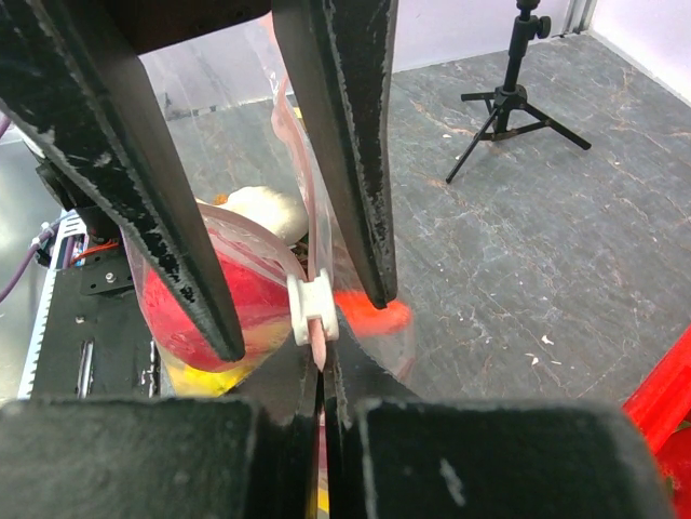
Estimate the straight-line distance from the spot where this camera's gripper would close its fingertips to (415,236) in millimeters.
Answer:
377

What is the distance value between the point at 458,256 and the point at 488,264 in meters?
0.031

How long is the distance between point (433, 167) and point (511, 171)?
93 mm

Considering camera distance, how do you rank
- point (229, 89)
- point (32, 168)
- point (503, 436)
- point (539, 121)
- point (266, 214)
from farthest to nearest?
point (229, 89)
point (32, 168)
point (539, 121)
point (266, 214)
point (503, 436)

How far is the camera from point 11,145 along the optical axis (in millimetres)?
691

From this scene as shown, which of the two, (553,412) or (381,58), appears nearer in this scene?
(553,412)

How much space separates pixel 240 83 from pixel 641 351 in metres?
0.662

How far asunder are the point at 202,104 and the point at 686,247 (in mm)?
693

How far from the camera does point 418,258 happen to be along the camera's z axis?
1.624ft

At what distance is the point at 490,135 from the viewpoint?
0.595 metres

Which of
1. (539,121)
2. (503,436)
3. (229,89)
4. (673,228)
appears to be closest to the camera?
(503,436)

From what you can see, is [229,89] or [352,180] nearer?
[352,180]

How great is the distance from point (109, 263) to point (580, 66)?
0.714m

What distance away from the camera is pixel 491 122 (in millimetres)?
617

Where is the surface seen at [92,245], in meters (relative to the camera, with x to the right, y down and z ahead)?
(-0.294, -0.016, 0.528)

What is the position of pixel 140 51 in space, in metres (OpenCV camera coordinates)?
(-0.052, -0.052, 0.115)

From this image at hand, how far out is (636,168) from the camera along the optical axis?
0.561 meters

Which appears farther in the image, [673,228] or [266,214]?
[673,228]

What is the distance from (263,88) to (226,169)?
218 millimetres

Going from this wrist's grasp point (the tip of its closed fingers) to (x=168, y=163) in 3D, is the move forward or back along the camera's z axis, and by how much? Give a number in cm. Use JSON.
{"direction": "back", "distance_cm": 6.3}

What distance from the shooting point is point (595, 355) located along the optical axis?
41.2cm

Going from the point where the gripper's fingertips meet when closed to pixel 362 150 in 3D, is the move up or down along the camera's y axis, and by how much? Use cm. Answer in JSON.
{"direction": "up", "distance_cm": 3.6}

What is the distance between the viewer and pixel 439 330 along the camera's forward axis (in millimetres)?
438

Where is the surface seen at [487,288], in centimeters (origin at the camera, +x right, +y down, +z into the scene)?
(13.9, 2.8, 46.5)

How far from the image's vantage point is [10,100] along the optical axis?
0.062 meters

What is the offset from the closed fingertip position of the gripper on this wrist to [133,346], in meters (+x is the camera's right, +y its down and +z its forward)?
(-0.200, 0.068, 0.297)

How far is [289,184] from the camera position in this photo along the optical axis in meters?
0.587
